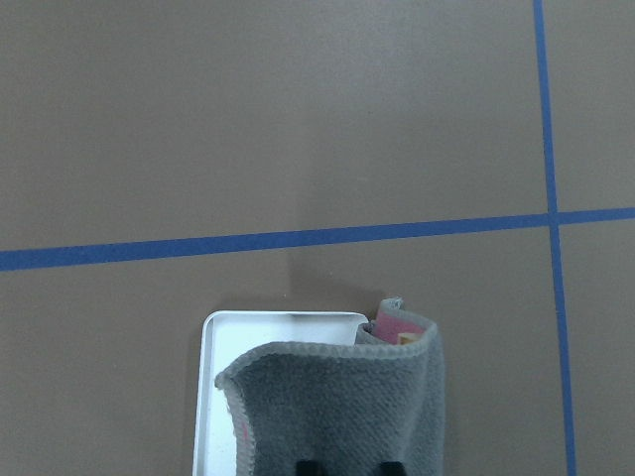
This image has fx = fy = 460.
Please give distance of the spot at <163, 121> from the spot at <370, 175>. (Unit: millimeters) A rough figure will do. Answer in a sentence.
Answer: The estimated distance from the spot at <370, 175> to the spot at <163, 121> is 134 mm.
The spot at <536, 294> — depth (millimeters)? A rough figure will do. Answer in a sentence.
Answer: The spot at <536, 294> lies at roughly 363 mm from the camera.
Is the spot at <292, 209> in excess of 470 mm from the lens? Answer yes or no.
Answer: No.
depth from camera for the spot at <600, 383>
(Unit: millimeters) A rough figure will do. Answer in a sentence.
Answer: The photo places the spot at <600, 383> at a depth of 389 mm.
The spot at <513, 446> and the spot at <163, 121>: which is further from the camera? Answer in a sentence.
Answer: Comparing the spot at <163, 121> and the spot at <513, 446>, the more distant object is the spot at <513, 446>.
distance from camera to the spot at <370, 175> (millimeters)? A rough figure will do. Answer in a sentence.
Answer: The spot at <370, 175> lies at roughly 310 mm from the camera.
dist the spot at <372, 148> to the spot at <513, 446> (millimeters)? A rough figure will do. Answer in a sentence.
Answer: Measured in 3D, the distance from the spot at <372, 148> to the spot at <513, 446> is 250 mm.
